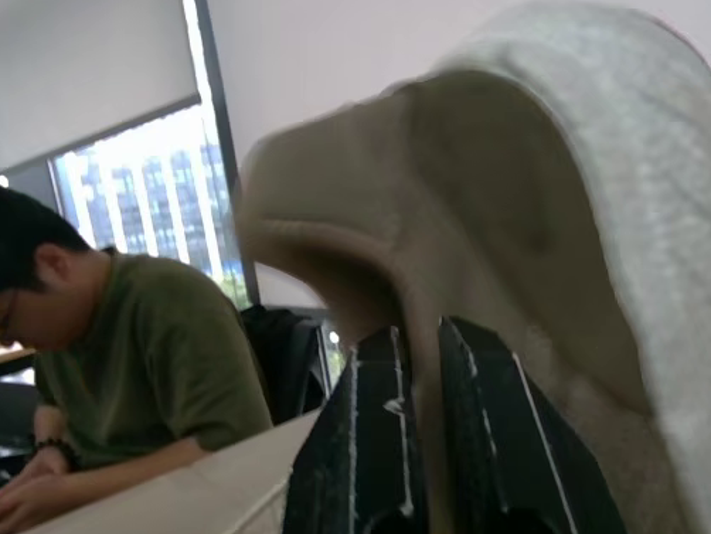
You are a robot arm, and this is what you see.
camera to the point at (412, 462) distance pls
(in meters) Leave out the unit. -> 0.062
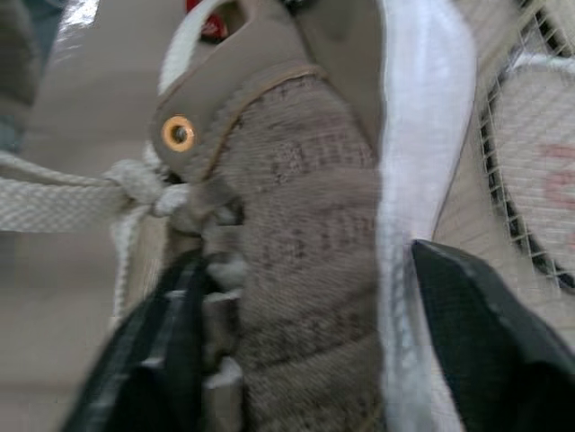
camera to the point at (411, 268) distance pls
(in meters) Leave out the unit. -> 0.090
